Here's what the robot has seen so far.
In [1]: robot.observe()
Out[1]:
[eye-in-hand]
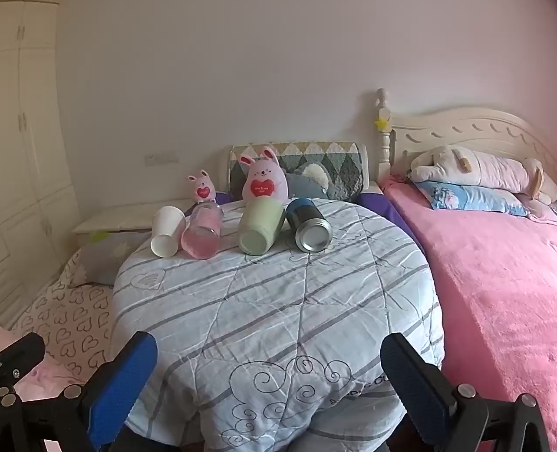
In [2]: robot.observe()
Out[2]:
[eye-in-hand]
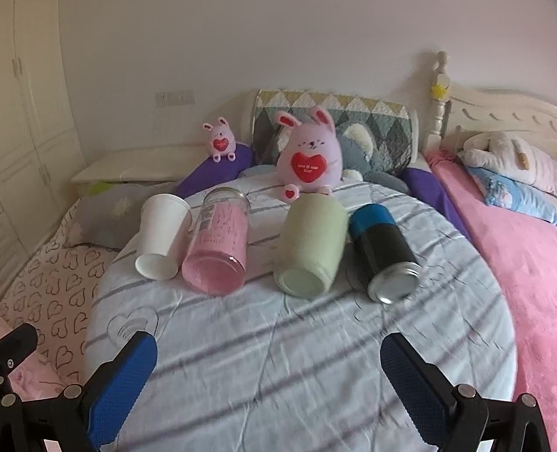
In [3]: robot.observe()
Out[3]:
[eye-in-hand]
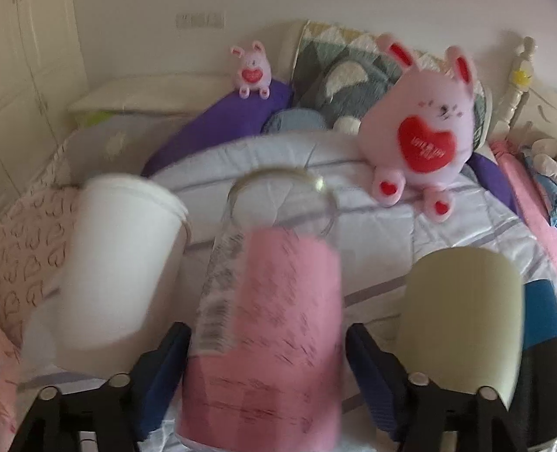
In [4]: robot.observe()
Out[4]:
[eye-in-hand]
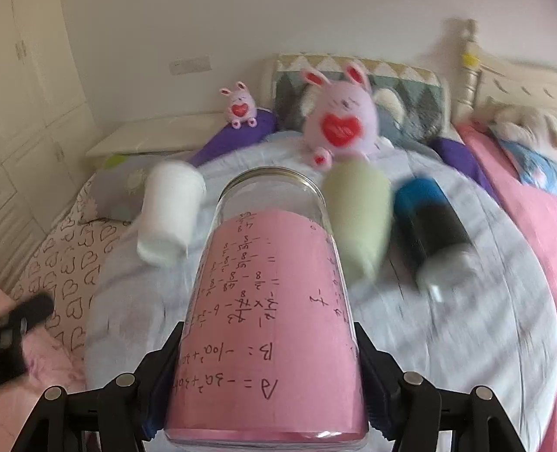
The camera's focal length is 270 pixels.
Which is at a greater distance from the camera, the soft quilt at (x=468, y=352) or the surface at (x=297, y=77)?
the surface at (x=297, y=77)
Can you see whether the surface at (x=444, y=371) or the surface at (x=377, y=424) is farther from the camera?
the surface at (x=444, y=371)
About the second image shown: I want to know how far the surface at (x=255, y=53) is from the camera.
110.0 cm
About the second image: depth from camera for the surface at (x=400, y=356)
8.7 cm
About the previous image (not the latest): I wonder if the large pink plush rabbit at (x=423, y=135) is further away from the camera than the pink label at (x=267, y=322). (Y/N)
Y
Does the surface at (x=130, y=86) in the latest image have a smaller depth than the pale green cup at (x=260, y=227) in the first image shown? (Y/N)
N
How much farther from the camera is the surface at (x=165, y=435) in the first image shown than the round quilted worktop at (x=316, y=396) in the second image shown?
10.9 cm
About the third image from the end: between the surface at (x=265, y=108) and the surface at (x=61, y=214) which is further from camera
the surface at (x=61, y=214)
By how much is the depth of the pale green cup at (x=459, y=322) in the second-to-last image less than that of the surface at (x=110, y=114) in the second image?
133.3 cm
